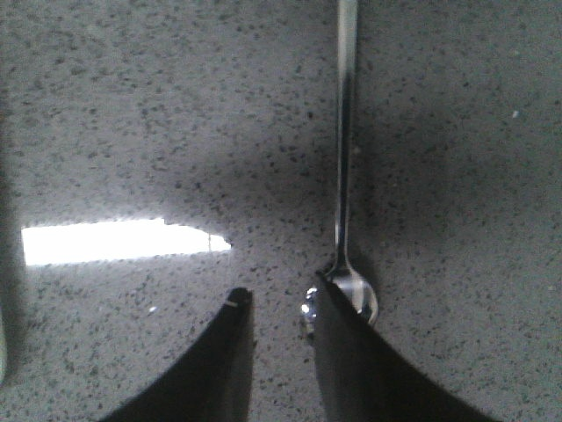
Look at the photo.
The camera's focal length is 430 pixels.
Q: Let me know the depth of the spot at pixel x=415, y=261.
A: 8.1 inches
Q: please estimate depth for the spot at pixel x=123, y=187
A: 7.6 inches
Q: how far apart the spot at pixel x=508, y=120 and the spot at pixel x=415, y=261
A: 3.0 inches
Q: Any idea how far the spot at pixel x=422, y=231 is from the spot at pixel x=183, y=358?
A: 5.9 inches
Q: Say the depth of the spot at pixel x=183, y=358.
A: 3.2 inches
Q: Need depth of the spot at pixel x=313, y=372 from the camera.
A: 8.3 inches
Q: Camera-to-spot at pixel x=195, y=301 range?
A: 8.0 inches
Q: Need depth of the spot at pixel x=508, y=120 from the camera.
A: 7.8 inches
